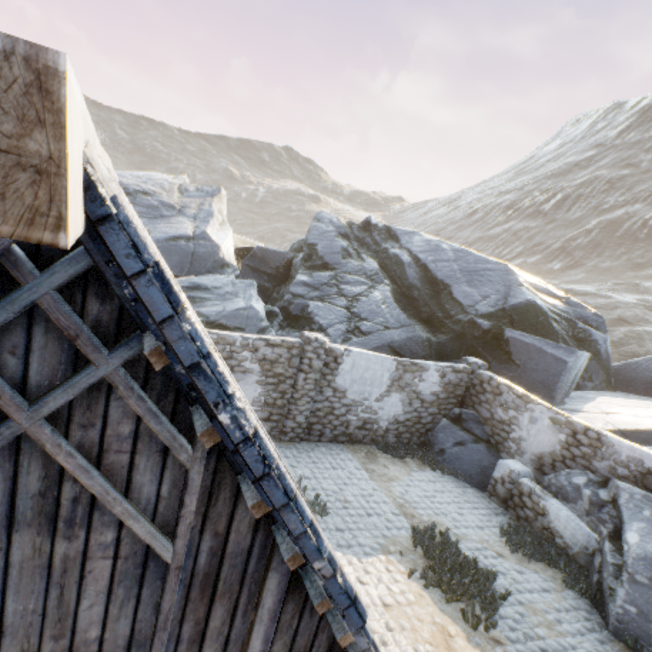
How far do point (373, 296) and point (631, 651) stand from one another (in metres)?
13.1

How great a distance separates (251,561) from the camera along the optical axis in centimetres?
257

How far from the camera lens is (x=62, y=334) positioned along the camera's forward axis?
1852mm

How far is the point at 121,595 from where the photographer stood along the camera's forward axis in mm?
2294

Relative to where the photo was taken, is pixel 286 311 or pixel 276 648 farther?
pixel 286 311

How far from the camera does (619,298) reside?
41.7 meters

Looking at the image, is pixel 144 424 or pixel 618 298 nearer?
pixel 144 424

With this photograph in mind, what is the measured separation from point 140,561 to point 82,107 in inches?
84.3

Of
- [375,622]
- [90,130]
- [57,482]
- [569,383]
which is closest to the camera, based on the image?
[90,130]

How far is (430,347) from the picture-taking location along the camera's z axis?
1760 cm

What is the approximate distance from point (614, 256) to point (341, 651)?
83532 mm

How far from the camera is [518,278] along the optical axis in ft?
65.7

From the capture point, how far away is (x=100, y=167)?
143 centimetres

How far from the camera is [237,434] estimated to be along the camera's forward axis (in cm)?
183

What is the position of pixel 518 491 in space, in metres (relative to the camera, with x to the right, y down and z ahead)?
(5.15, 4.51, 12.64)

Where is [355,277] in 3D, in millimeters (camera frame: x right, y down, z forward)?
(1220, -2061, 20210)

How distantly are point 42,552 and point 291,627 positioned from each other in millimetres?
1623

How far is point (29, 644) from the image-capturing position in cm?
216

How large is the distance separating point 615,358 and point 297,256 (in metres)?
23.0

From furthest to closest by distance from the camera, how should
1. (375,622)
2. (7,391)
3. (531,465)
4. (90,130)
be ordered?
(531,465)
(375,622)
(7,391)
(90,130)

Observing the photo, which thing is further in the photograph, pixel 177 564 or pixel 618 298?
pixel 618 298

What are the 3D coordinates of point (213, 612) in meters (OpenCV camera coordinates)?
(-0.67, 1.69, 2.56)

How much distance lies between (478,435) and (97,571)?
14.0 metres
